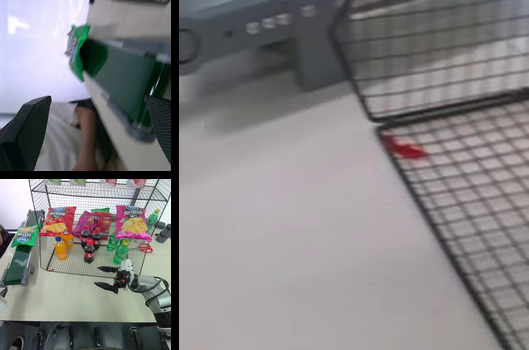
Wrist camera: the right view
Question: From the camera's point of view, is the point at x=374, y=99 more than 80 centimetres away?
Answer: no

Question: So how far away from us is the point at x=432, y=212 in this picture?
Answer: 35.2 centimetres

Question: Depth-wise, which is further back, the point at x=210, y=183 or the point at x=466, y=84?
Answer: the point at x=466, y=84

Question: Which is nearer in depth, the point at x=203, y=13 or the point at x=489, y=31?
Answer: the point at x=203, y=13

